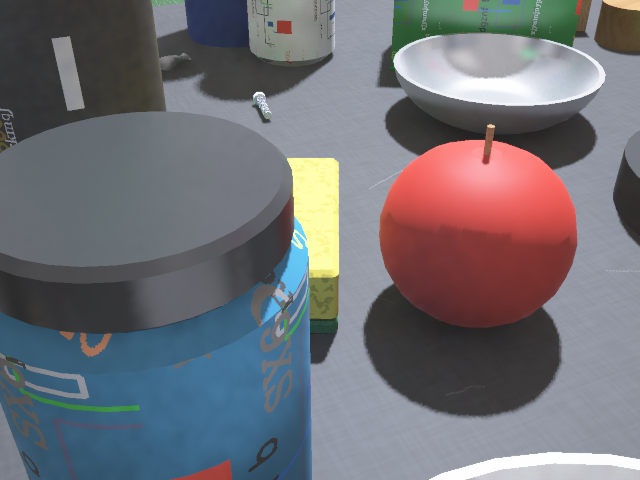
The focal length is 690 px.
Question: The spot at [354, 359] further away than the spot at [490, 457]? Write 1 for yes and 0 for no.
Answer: 1

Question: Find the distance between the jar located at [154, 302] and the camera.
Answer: 120 mm

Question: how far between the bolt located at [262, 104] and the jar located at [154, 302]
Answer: 313 mm

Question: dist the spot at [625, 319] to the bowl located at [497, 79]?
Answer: 227 mm

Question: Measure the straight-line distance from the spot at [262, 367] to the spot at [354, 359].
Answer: 111 mm

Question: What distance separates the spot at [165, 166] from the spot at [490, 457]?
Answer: 135 mm

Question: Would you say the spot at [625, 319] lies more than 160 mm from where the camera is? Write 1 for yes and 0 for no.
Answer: 1

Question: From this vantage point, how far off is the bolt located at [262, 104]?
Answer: 418 mm

